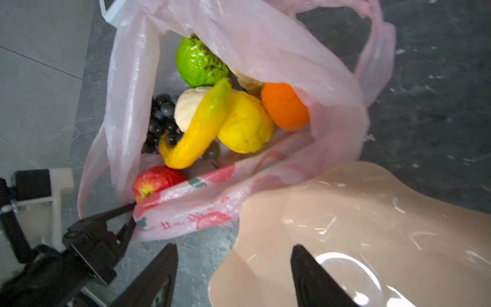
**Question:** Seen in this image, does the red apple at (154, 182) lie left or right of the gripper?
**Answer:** left

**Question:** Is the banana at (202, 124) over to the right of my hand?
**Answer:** no

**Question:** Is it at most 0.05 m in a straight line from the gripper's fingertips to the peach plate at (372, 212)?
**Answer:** no

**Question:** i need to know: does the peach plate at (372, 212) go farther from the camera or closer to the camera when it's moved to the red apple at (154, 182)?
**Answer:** farther

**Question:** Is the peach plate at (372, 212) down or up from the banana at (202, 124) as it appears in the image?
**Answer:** down

